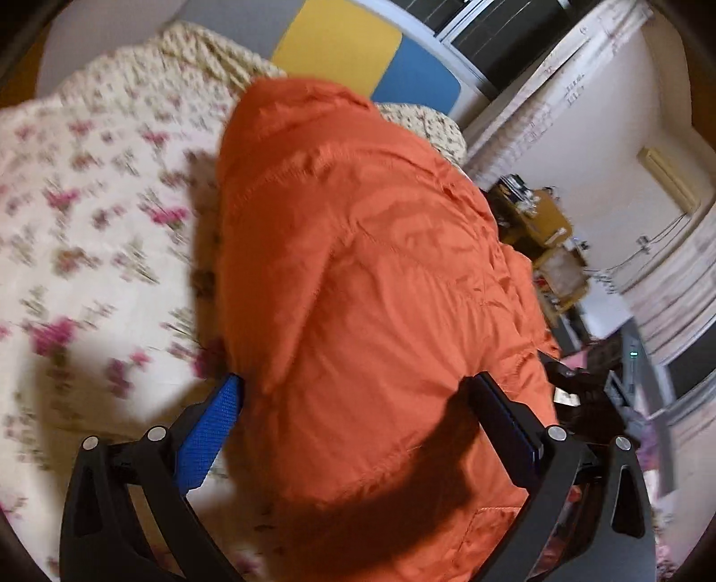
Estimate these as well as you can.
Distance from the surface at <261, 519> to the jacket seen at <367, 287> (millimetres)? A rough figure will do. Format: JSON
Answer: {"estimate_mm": 125}
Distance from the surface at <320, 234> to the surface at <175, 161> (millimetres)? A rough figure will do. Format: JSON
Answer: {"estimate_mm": 199}
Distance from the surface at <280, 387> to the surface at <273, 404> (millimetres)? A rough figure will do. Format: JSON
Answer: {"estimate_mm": 7}
